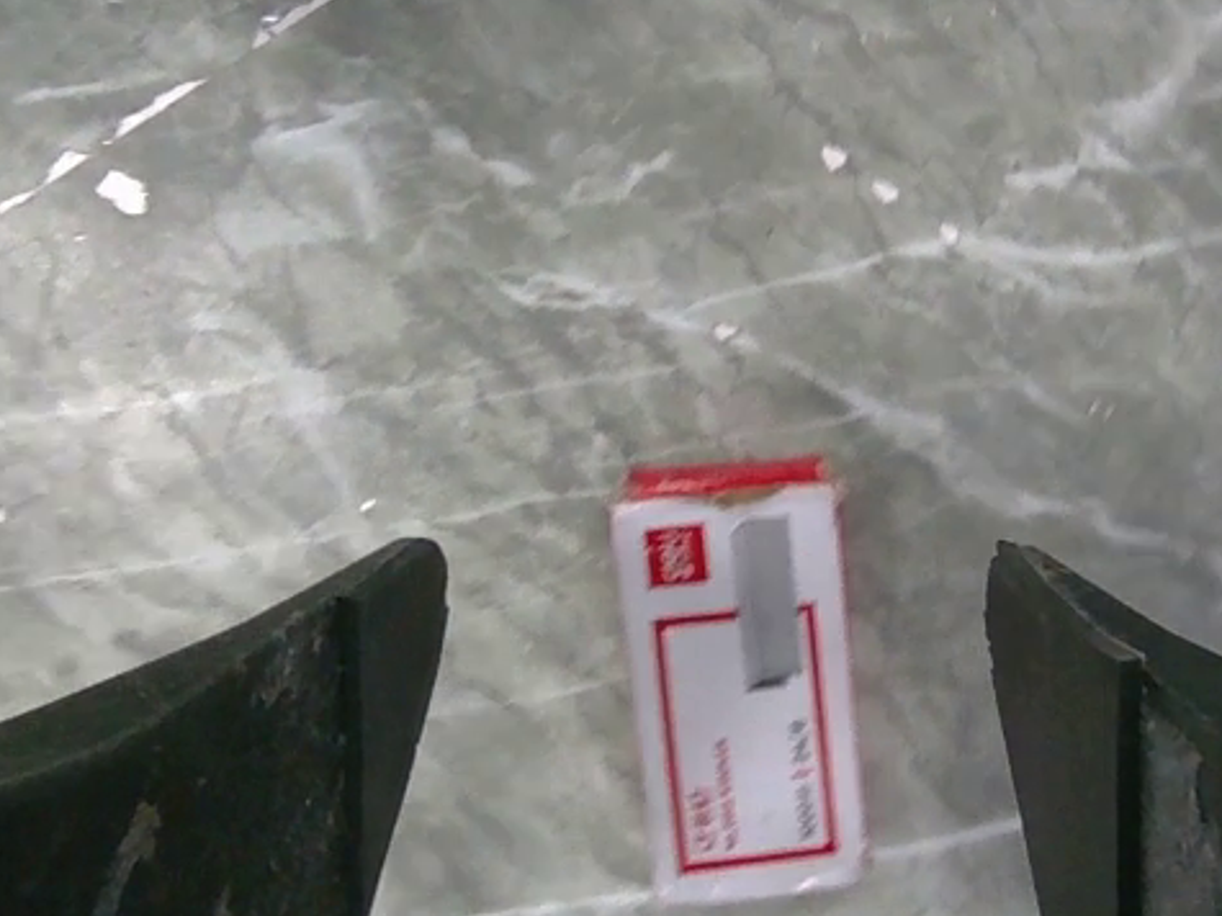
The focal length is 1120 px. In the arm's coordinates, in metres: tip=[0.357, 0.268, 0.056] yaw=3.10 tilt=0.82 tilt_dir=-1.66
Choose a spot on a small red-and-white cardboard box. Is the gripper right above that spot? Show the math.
Small red-and-white cardboard box: at (731, 523)
Spot straight below the gripper: (711, 528)
Offset right in the picture ≈ 0.003 m
Offset up in the picture ≈ 0.001 m
Picture right, in the arm's axes = (cos(yaw), sin(yaw)) = (cos(3.10), sin(3.10)) = (-0.999, 0.042)
Picture up, in the arm's axes = (-sin(yaw), cos(yaw)) = (-0.042, -0.999)
Move = offset right · picture right + offset up · picture up = 0.003 · (-0.999, 0.042) + 0.001 · (-0.042, -0.999) = (-0.003, -0.001) m
Target = tip + move = (0.357, 0.268) + (-0.003, -0.001) = (0.354, 0.267) m
Distance to move = √((-0.003)² + (-0.001)²) = 0.003 m
Lined up (within 0.02 m)? 0.003 < 0.02, so yes
